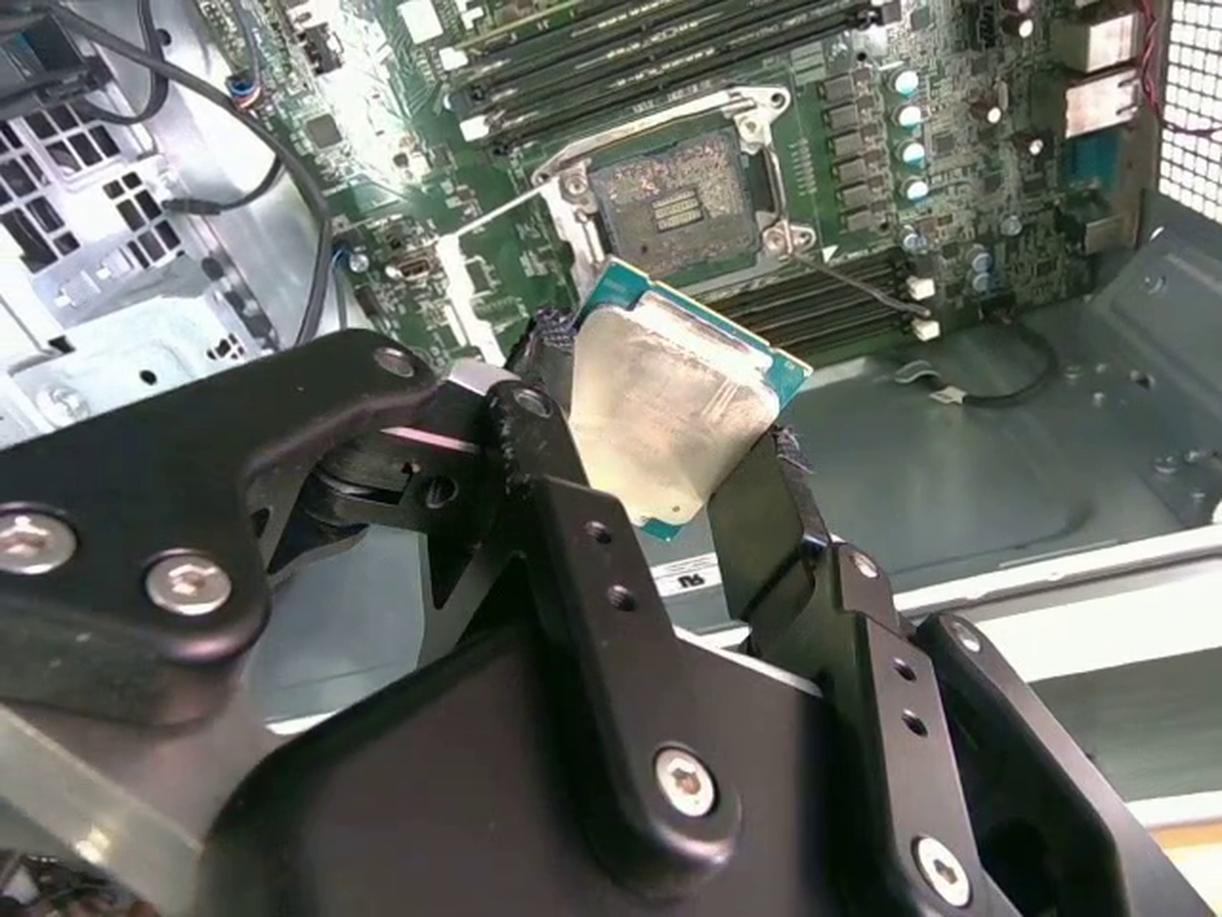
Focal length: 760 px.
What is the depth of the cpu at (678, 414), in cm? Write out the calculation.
Physical size ≈ 4.0 cm
Endpoints: (572, 339), (740, 458)
Size in the image = √((740 - 572)² + (458 - 339)²) = 206 px
Depth = focal length · physical size / size in the image = 760 · 4.0 / 206 = 14.8 cm
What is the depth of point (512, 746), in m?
0.07
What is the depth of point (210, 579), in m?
0.06
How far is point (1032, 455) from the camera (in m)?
0.27
